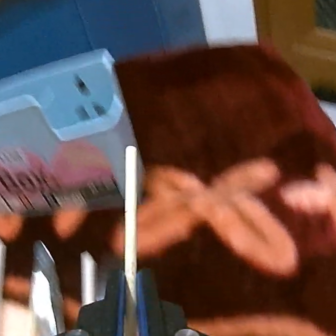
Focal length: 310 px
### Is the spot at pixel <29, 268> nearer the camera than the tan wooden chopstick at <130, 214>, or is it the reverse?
The tan wooden chopstick at <130, 214>, it seems.

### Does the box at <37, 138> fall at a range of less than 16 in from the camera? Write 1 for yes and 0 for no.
1

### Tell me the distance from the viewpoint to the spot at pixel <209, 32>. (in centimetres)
I'd say 155.5 cm.

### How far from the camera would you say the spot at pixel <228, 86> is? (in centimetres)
I'd estimate 37.2 cm.

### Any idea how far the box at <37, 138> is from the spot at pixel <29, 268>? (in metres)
Around 0.108 m, point to point.

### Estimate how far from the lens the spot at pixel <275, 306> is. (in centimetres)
Looks like 17.4 cm.

